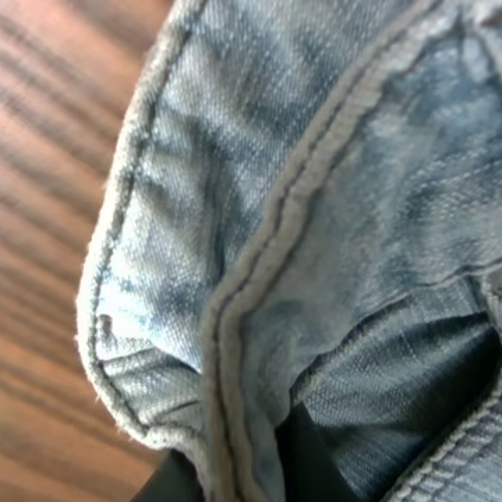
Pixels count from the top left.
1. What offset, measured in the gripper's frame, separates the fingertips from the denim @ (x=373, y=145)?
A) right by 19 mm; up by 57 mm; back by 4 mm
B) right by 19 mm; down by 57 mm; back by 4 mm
A) right by 19 mm; up by 57 mm; back by 4 mm
